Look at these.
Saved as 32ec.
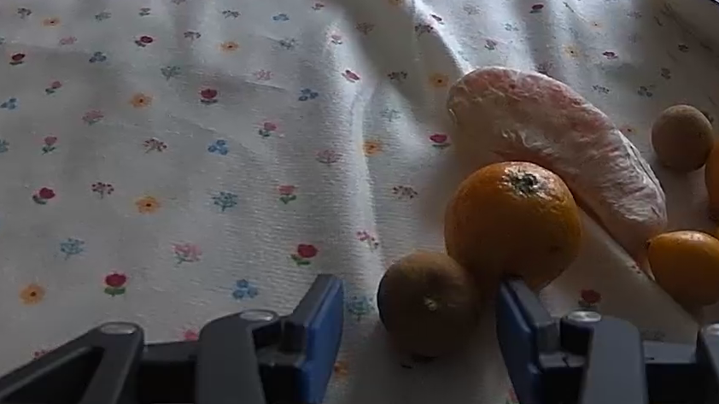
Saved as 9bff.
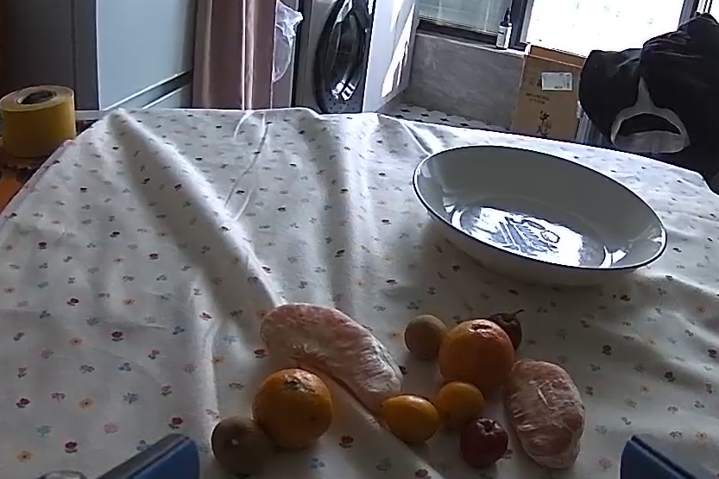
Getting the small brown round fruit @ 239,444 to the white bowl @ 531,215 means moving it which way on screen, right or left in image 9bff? right
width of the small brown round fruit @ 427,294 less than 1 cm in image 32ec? no
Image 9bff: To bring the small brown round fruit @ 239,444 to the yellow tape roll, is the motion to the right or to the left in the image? left
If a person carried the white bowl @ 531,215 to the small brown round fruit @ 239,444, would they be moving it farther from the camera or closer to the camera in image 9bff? closer
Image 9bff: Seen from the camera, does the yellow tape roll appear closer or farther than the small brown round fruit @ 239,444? farther
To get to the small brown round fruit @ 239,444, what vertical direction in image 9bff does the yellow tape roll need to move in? down
